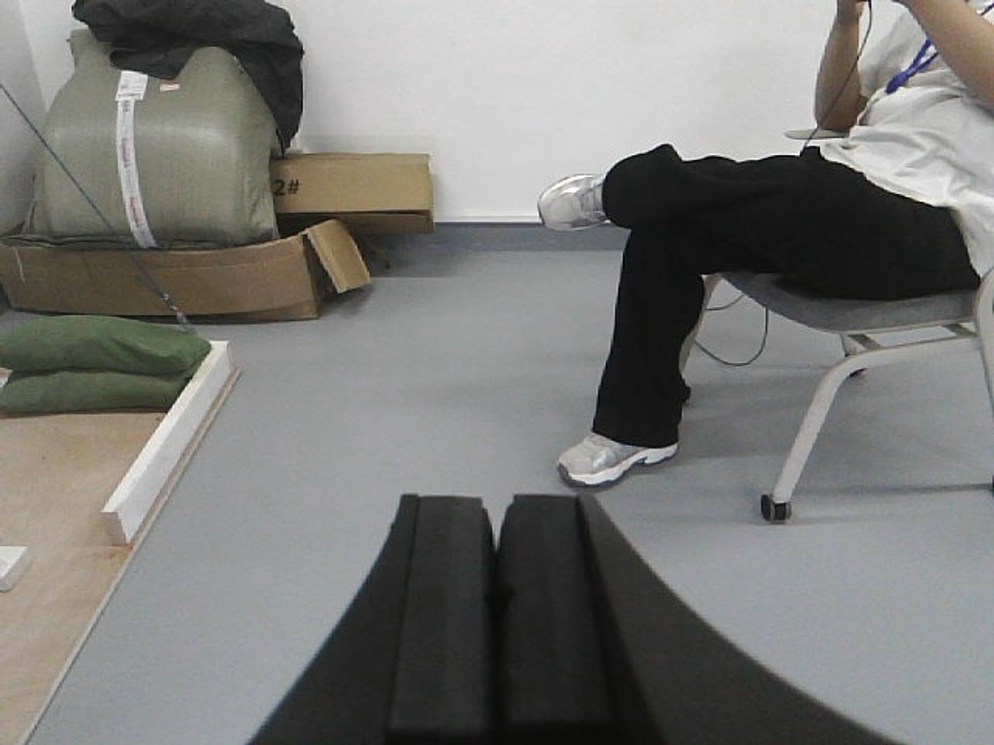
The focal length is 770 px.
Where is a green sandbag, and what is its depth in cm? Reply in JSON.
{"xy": [59, 342], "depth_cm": 174.0}
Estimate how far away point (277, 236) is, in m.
2.158
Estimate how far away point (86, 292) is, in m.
2.183
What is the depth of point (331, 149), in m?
2.591
